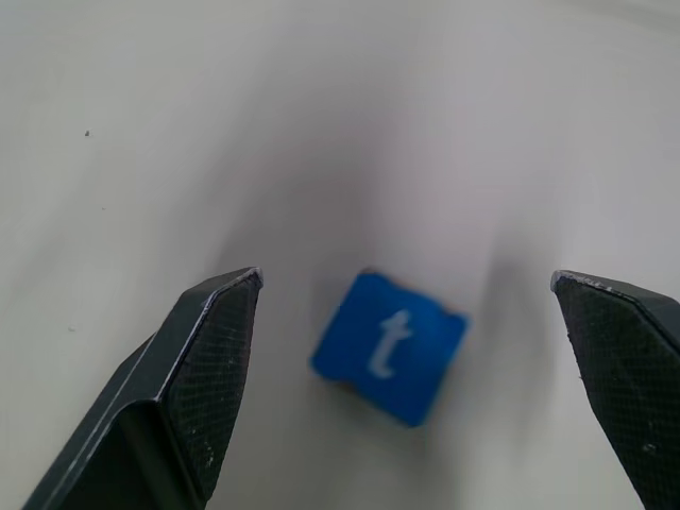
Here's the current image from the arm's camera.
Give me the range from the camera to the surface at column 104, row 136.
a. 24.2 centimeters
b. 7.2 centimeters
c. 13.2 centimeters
c
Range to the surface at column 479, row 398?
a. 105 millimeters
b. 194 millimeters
a
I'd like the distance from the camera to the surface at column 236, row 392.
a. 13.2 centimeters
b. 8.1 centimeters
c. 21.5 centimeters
b
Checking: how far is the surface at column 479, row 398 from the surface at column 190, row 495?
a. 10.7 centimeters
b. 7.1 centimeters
b
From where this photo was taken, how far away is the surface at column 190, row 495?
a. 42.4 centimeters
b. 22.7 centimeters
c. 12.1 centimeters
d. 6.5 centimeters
d
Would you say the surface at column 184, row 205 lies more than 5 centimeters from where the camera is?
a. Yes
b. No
a
